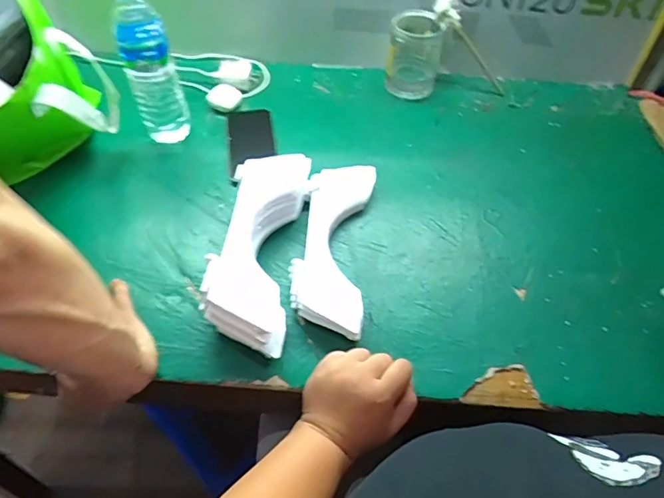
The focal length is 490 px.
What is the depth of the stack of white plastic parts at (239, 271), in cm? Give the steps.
Edge pixels: (296, 154), (265, 357)
Physical size ≈ 23.7 cm
Apparent size = √((296 - 265)² + (357 - 154)²) = 205 px
Distance = focal length · physical size / apparent size = 490 · 23.7 / 205 = 56.6 cm
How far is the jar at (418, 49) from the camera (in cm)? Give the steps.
Edge pixels: (420, 9), (408, 100)
Physical size ≈ 14.6 cm
Apparent size = √((420 - 408)² + (100 - 9)²) = 92 px
Distance = focal length · physical size / apparent size = 490 · 14.6 / 92 = 77.8 cm
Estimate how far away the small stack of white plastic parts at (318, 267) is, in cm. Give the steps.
Edge pixels: (363, 165), (347, 339)
Physical size ≈ 21.2 cm
Apparent size = √((363 - 347)² + (339 - 165)²) = 175 px
Distance = focal length · physical size / apparent size = 490 · 21.2 / 175 = 59.4 cm
